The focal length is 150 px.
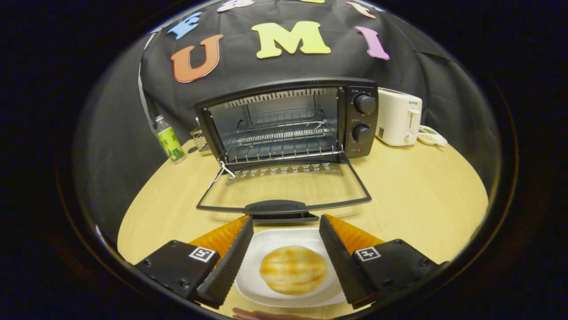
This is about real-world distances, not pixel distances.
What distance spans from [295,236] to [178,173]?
16.49 inches

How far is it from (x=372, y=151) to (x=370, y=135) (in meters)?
0.103

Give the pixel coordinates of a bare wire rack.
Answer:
(284, 145)

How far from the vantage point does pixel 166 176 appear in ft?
1.201

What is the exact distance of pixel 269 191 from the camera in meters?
0.255

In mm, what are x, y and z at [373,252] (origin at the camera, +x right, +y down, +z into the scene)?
(53, 61, 62)

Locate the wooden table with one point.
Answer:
(421, 196)

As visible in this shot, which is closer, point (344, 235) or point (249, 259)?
point (344, 235)

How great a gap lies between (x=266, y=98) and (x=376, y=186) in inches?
9.99

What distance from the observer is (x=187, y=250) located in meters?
0.059

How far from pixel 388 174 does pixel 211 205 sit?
1.150 ft

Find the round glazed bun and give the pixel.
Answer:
(293, 269)

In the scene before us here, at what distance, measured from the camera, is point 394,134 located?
28.1cm

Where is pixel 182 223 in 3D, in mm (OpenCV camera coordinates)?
(-204, 128, 206)

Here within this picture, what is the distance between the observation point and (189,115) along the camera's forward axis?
1.850ft

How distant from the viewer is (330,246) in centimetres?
10.2

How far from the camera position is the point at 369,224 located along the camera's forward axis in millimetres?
165

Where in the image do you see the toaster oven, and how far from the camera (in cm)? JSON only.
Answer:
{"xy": [289, 122], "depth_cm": 40.9}

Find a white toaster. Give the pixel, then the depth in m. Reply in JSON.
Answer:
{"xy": [398, 116], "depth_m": 0.245}

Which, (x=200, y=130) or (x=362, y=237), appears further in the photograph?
(x=200, y=130)

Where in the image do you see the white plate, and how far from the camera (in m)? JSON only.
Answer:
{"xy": [266, 242], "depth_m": 0.165}

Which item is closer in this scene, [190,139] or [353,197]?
[353,197]

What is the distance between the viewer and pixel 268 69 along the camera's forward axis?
0.482 meters
